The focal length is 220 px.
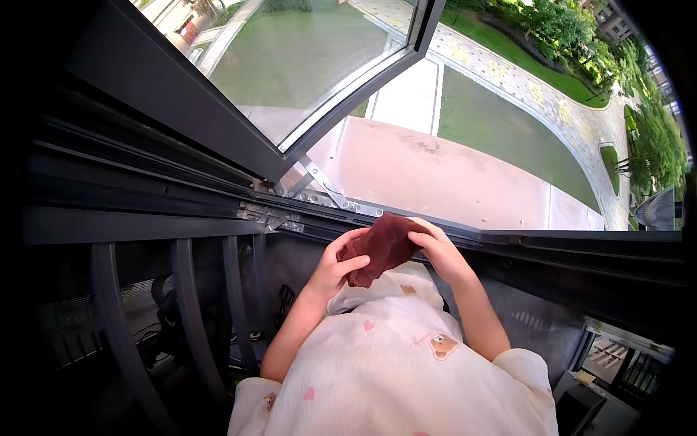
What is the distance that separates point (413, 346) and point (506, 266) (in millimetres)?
261

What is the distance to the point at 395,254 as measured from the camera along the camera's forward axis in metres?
0.33

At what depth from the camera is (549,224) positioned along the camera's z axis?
1712 mm

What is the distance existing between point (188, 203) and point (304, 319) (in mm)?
282

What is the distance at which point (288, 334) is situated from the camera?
0.32m

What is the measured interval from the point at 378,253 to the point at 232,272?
24.2 centimetres

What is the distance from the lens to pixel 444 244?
0.29 metres

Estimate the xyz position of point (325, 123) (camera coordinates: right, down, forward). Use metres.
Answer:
(-0.068, -0.197, 0.404)

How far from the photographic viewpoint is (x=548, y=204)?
1.70 m

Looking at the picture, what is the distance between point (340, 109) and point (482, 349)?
505mm

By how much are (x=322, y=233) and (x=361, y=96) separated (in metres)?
0.31

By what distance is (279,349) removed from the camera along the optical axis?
307 mm

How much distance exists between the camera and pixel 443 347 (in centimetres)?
20.2

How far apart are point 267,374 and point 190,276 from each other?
8.12 inches

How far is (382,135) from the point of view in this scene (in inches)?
68.58

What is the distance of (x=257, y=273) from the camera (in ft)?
1.45

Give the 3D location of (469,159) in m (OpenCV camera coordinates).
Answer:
(0.959, -0.566, 1.739)

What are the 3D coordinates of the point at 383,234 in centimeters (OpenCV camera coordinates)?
(3.1, 1.3, 29.9)
